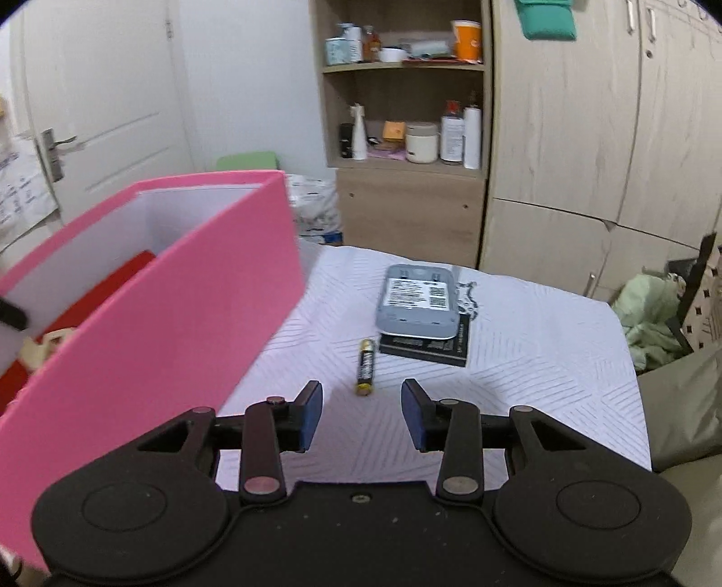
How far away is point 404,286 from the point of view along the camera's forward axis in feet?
0.929

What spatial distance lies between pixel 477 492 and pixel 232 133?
5.783 ft

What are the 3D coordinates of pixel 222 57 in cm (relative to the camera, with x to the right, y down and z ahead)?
(-63.9, -119.2, 113.3)

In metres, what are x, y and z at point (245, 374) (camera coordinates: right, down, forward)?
(-0.083, 0.044, 0.232)

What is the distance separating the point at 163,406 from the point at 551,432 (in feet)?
0.577

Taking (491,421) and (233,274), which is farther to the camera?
(233,274)

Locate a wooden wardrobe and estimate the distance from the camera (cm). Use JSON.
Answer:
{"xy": [563, 158], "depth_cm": 70.8}

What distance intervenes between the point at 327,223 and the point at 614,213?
105.3cm

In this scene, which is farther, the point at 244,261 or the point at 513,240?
the point at 513,240

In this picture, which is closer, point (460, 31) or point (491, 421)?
point (491, 421)

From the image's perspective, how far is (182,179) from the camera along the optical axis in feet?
0.903

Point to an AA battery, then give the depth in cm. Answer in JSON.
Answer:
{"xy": [365, 367], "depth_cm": 23.0}

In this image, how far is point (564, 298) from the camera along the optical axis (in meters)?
0.290

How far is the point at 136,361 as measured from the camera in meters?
0.135

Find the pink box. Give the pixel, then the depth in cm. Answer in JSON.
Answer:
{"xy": [180, 289], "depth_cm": 15.9}

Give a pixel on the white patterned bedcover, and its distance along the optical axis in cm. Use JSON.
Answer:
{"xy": [518, 352], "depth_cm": 24.3}

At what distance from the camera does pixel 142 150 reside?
1.157m

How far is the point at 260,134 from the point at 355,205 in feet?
2.392

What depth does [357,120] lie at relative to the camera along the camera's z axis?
0.944m

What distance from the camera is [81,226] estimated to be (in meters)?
0.245

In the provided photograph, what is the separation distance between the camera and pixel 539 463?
2.35 inches
